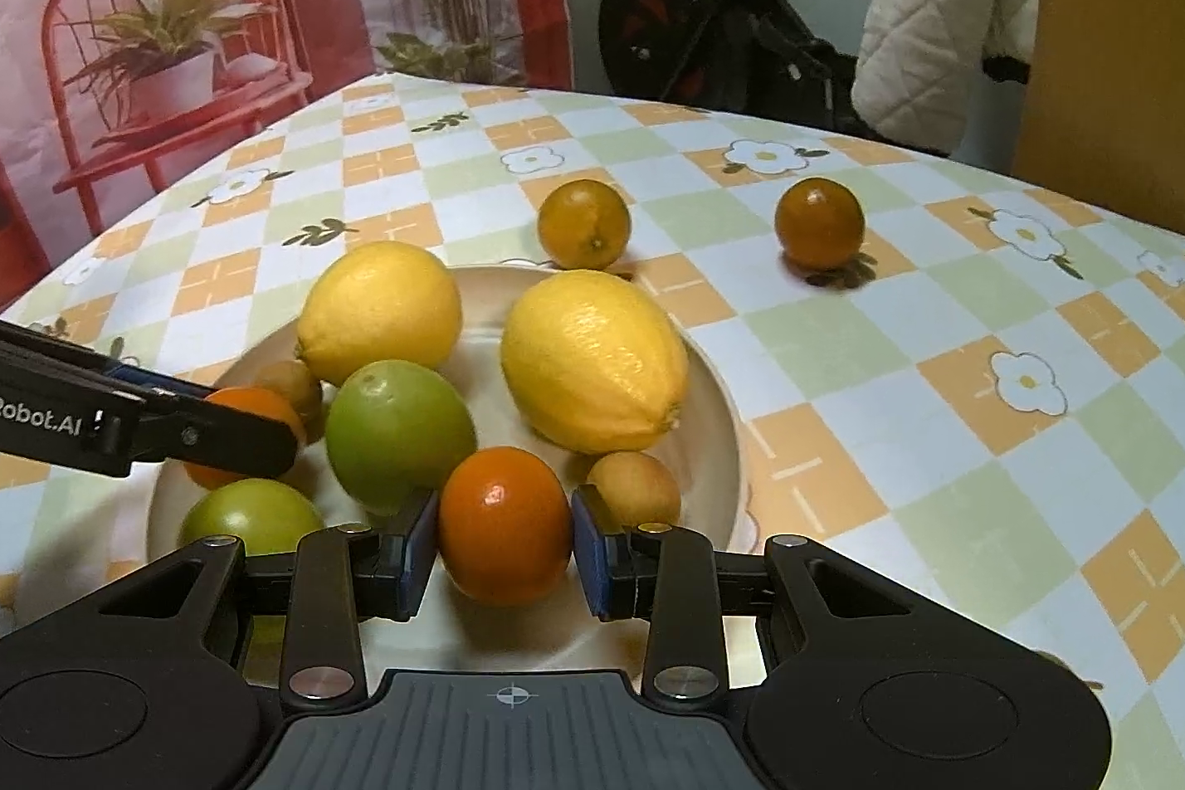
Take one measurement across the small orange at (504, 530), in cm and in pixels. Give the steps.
True span ≈ 3.6 cm
Opposite edges: (504, 446), (504, 605)
Span in the image = 605 - 446 = 159 px
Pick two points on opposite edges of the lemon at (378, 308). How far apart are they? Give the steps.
True span ≈ 6.0 cm
Opposite edges: (297, 325), (459, 293)
Span in the image = √((459 - 297)² + (325 - 293)²) = 165 px
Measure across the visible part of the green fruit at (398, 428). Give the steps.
True span ≈ 4.4 cm
Opposite edges: (342, 486), (445, 382)
Span in the image = √((445 - 342)² + (486 - 382)²) = 146 px
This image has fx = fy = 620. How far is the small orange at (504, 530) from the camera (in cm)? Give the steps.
Depth = focal length × true span / span in the image = 620 × 3.6 / 159 = 14.0 cm
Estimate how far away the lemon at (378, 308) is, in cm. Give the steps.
Depth = focal length × true span / span in the image = 620 × 6.0 / 165 = 22.5 cm
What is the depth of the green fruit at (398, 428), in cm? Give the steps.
Depth = focal length × true span / span in the image = 620 × 4.4 / 146 = 18.7 cm
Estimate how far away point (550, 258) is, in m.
0.31
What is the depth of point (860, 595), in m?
0.07
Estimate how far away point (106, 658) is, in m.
0.05
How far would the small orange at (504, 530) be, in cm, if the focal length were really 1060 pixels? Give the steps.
Depth = focal length × true span / span in the image = 1060 × 3.6 / 159 = 24.0 cm
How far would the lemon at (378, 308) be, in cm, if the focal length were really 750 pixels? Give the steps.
Depth = focal length × true span / span in the image = 750 × 6.0 / 165 = 27.3 cm
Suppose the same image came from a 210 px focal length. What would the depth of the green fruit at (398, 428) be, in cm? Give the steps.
Depth = focal length × true span / span in the image = 210 × 4.4 / 146 = 6.3 cm
